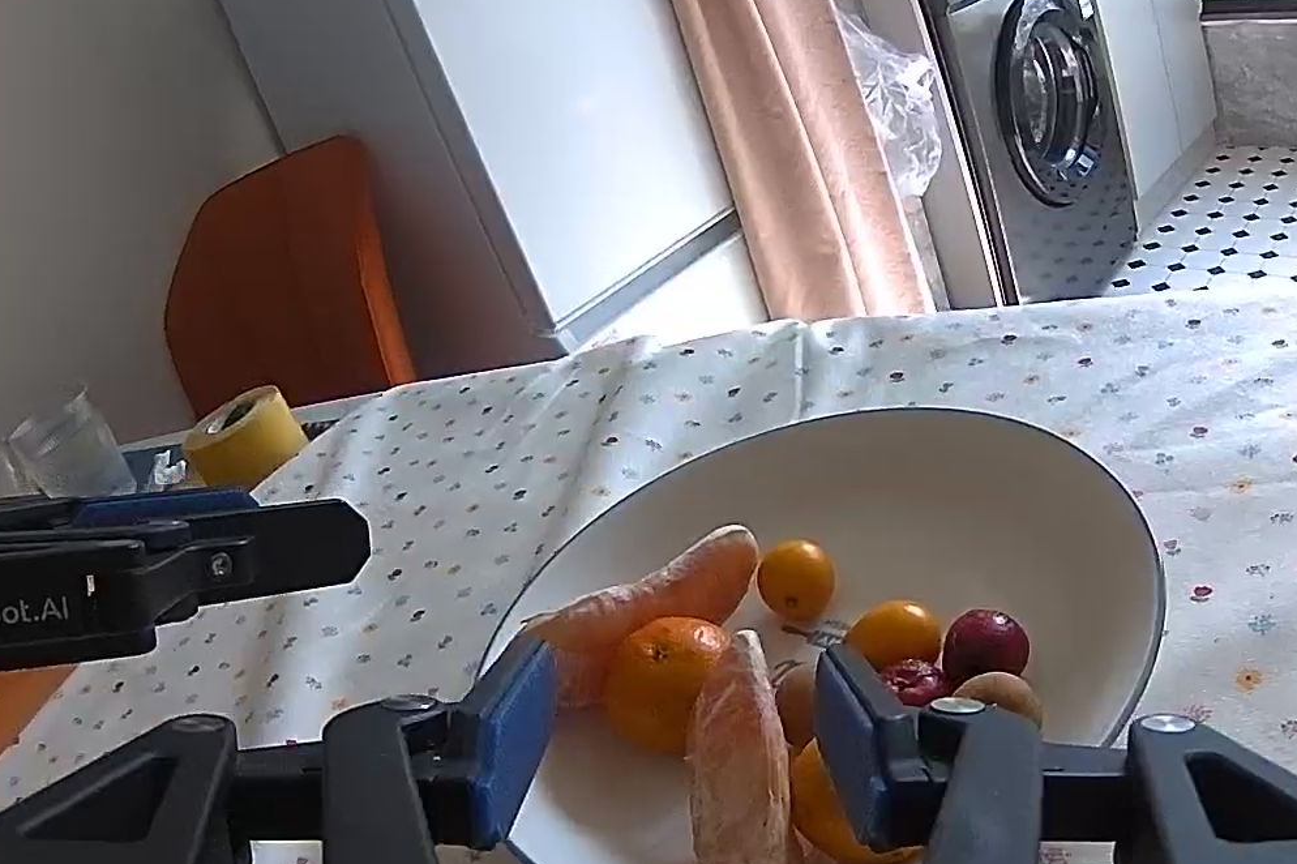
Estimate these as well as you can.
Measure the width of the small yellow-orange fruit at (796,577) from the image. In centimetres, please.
2.6 cm
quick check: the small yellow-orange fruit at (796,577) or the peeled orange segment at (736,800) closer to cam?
the peeled orange segment
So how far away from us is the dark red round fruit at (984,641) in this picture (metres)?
0.250 m
